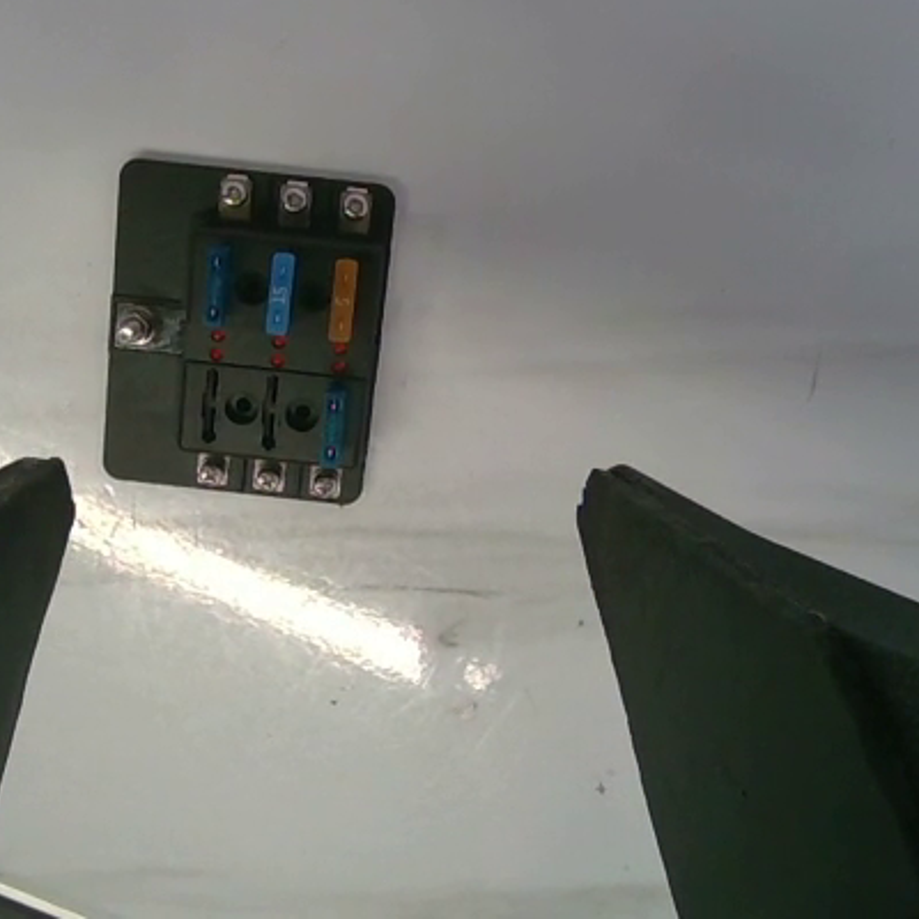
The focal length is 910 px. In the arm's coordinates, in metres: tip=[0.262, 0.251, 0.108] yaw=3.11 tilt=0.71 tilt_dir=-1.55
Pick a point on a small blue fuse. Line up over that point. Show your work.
Small blue fuse: at (281, 265)
Spot straight below the gripper: (334, 394)
Error right in the picture ≈ -0.012 m
Error up in the picture ≈ 0.032 m
Picture right, in the arm's axes = (cos(yaw), sin(yaw)) = (cos(3.11), sin(3.11)) = (-1.000, 0.032)
Picture up, in the arm's axes = (-sin(yaw), cos(yaw)) = (-0.032, -1.000)
Move = error right * picture right + error up * picture up = -0.012 * (-1.000, 0.032) + 0.032 * (-0.032, -1.000) = (0.011, -0.032) m
New position = tip + move = (0.262, 0.251) + (0.011, -0.032) = (0.273, 0.219) m
Length of the move = sqrt(0.011^2 + (-0.032)^2) = 0.034 m
Lined up before the move (within 0.02 m)? 0.034 >= 0.02, so no
